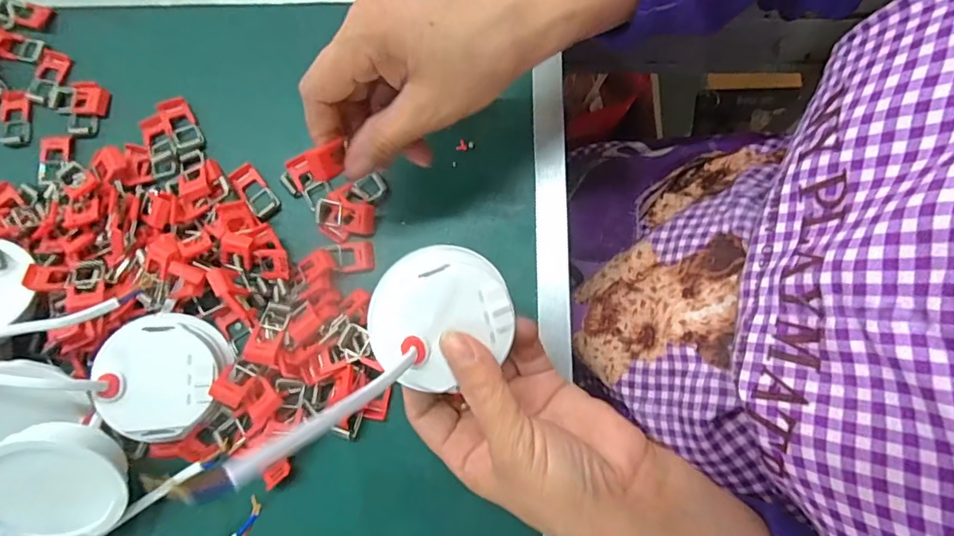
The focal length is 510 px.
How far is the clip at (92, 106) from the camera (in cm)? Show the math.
Endpoints: (89, 81), (89, 136)
Real size ≈ 3.7 cm
Size in pixels = 136 − 81 = 55 px
Depth = focal length × real size / size in pixels = 510 × 3.7 / 55 = 34.3 cm
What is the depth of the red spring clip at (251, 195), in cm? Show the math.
Endpoints: (236, 168), (272, 217)
Real size ≈ 3.9 cm
Size in pixels = √((272 − 236)² + (217 − 168)²) = 61 px
Depth = focal length × real size / size in pixels = 510 × 3.9 / 61 = 32.6 cm
